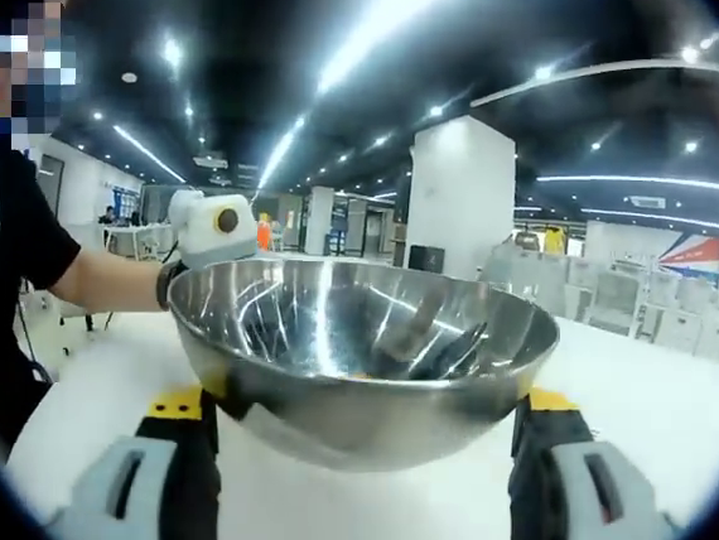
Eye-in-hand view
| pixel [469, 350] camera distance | 161 mm |
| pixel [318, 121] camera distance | 3777 mm |
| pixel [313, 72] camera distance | 2514 mm |
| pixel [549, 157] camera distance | 3301 mm |
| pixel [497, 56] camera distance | 1696 mm |
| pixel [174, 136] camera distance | 4082 mm |
